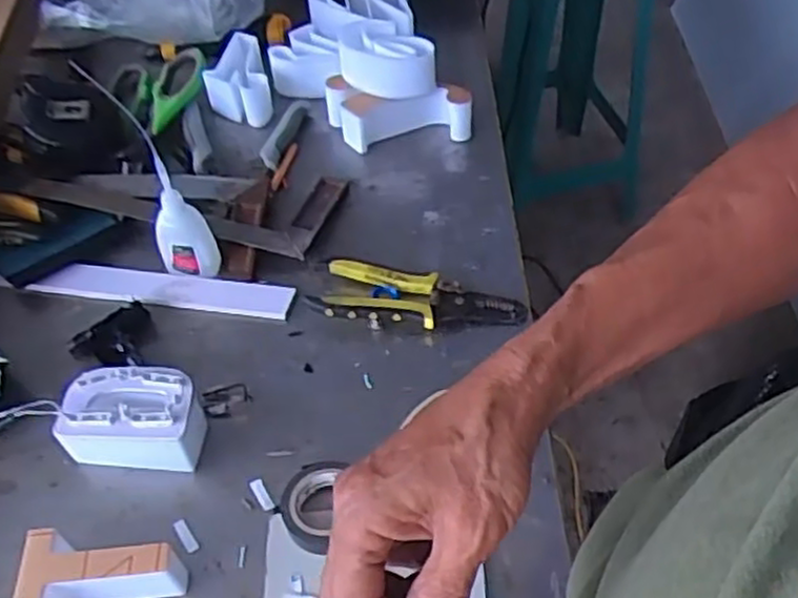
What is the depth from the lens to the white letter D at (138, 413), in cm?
52.5
